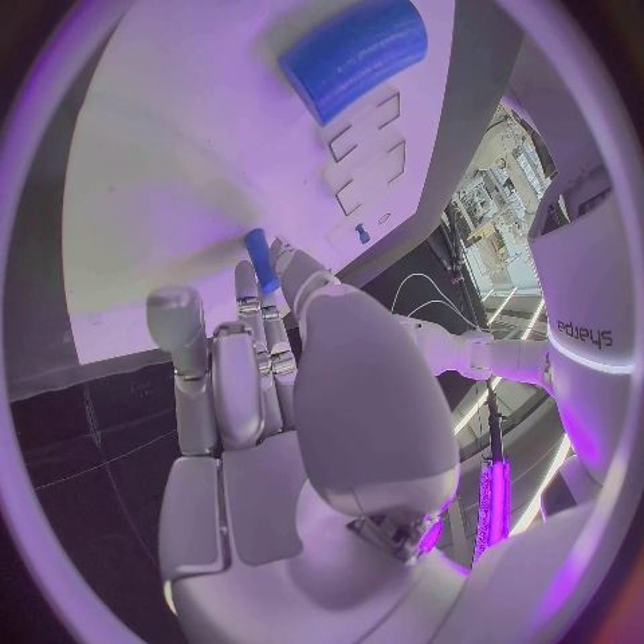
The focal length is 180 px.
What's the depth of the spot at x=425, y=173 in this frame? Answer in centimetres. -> 19.8 centimeters
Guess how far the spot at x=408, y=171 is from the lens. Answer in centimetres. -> 17.2 centimeters
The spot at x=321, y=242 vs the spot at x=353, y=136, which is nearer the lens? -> the spot at x=353, y=136
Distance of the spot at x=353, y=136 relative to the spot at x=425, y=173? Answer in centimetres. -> 18.3 centimeters
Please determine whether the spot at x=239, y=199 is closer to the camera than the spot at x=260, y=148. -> no
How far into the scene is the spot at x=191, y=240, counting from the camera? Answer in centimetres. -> 11.1 centimeters
